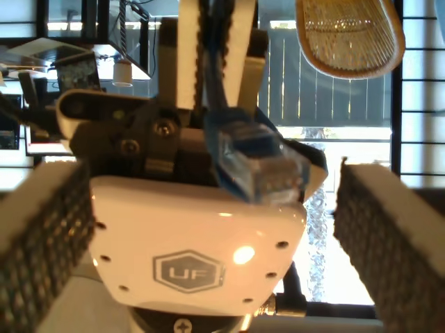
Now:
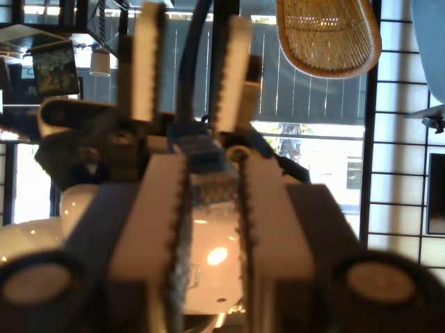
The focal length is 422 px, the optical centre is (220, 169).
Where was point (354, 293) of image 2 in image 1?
on the gripper
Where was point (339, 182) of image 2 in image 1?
hidden
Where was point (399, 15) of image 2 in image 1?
[422, 12]
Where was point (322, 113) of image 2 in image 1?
[347, 116]
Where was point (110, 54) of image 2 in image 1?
[132, 64]
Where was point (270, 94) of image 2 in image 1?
[291, 99]
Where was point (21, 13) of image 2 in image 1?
[44, 28]
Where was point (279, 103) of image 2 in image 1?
[302, 108]
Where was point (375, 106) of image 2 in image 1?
[401, 106]
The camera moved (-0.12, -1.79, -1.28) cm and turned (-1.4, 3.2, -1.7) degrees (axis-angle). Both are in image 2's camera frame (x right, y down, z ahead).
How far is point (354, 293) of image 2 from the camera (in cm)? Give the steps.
Match in image 1: it moves with the camera, so can't triangulate
Depth by eye ≈ 6.8 cm
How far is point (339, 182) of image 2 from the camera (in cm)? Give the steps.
Match in image 1: hidden, so can't triangulate
Depth by eye ≈ 254.6 cm
